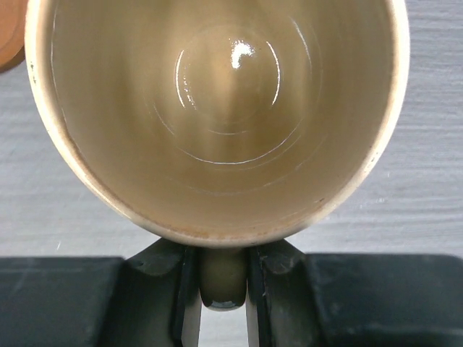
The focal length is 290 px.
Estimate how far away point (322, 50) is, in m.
0.106
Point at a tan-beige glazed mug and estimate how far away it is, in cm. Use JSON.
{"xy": [222, 121], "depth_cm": 14.1}
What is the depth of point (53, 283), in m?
0.032
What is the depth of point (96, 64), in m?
0.088
